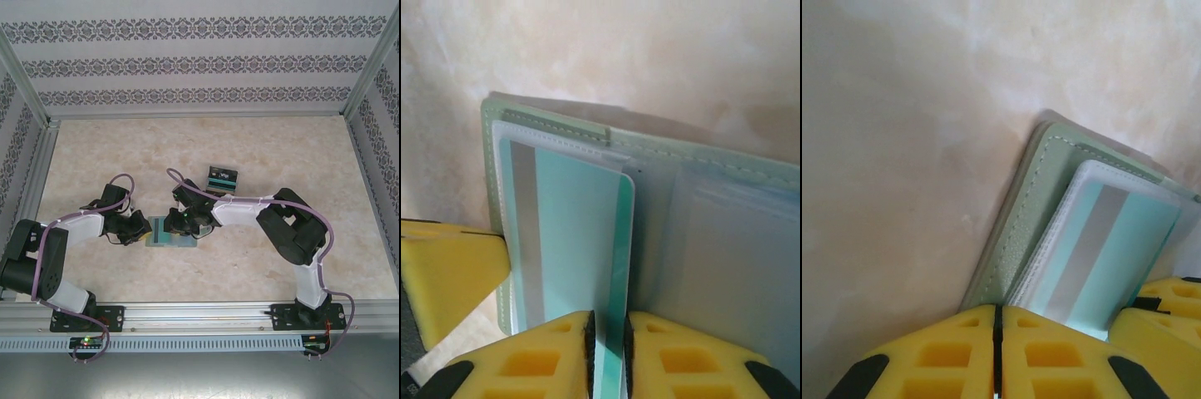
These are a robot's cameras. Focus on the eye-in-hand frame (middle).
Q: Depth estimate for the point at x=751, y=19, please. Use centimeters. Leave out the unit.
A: 5.9
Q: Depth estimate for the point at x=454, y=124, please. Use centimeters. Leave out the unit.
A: 13.5
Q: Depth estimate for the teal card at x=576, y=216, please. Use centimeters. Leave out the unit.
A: 9.8
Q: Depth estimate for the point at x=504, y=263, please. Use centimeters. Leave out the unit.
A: 12.4
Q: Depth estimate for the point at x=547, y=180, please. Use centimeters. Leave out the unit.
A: 10.2
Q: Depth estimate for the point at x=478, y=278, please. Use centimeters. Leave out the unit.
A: 11.4
